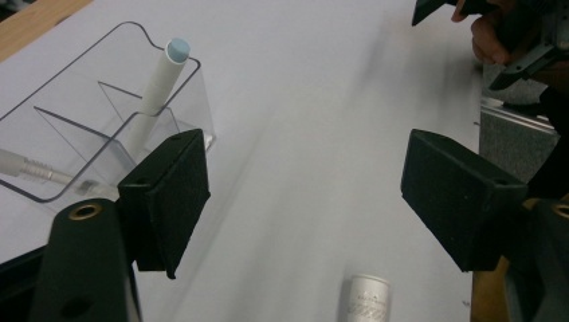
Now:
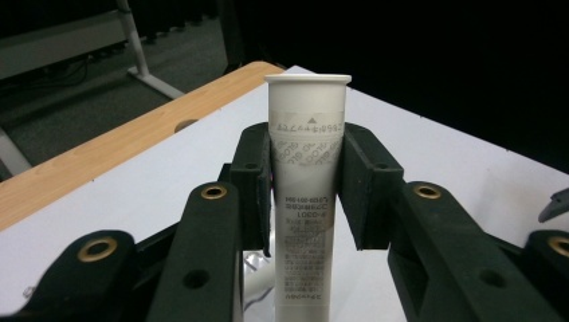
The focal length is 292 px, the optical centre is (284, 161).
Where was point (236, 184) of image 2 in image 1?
on the gripper
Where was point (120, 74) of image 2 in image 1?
out of view
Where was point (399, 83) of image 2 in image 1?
out of view
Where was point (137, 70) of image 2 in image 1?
out of view
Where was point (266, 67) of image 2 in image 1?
out of view
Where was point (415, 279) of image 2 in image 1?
on the gripper
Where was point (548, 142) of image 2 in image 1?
out of view
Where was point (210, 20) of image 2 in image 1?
out of view
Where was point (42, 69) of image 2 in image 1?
out of view
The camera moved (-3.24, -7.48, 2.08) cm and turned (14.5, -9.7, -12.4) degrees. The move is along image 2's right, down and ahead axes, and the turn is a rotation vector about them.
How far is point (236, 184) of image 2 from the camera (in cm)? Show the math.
Match in image 1: it moves with the camera, so can't triangulate
Depth by eye ≈ 7.9 cm
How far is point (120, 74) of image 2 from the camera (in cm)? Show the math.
Match in image 1: out of view, so can't triangulate
Depth by eye ≈ 180.4 cm
